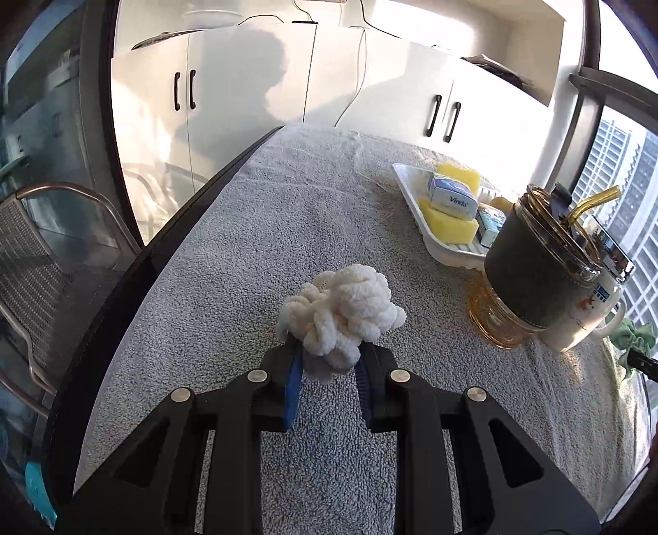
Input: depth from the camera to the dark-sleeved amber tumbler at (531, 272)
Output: 12.1 cm.
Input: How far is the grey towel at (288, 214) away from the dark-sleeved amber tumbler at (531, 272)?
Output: 21.8 cm.
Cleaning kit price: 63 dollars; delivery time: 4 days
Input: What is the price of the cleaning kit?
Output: 63 dollars
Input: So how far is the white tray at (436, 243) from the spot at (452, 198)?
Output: 7.7 cm.
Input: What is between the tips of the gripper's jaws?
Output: A cream-coloured bundle of knotted rope is at the tips of the jaws.
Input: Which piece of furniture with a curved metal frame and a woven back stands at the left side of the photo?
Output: A chair
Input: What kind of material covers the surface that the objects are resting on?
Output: Grey towel-like fabric
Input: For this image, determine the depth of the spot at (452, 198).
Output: 23.7 cm.
